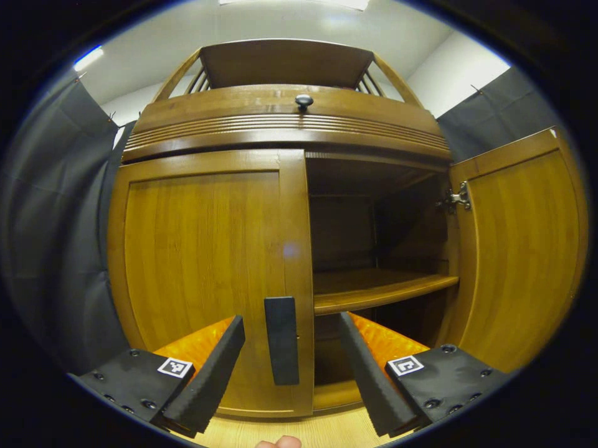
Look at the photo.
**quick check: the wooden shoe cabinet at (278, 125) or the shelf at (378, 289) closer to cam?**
wooden shoe cabinet

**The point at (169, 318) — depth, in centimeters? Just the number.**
18.7

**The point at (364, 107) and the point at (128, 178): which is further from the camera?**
point at (364, 107)

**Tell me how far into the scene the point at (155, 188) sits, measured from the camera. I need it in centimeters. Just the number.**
20.5

